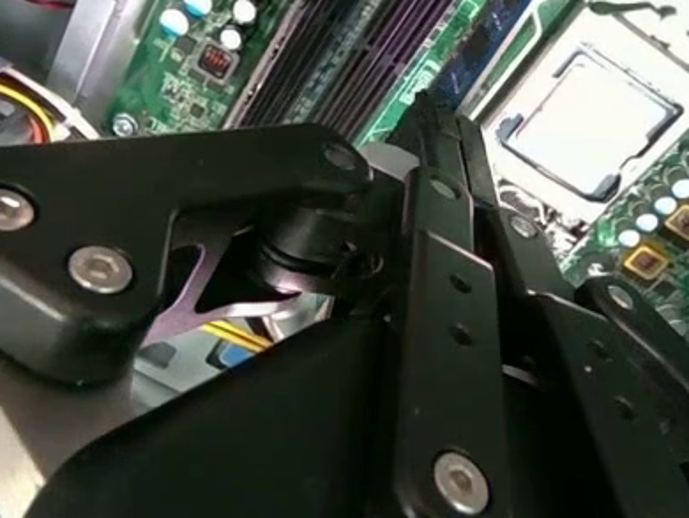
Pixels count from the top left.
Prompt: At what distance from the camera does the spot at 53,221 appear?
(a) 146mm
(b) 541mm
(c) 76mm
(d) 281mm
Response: c

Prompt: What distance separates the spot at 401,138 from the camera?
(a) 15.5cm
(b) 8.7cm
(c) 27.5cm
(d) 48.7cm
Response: a

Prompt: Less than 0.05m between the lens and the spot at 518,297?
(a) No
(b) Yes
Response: a

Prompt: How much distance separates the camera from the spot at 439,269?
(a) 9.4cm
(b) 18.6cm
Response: a

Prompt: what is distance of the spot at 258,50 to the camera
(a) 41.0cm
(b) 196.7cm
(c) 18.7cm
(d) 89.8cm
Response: c

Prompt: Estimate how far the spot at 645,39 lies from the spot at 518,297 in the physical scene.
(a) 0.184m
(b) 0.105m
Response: b

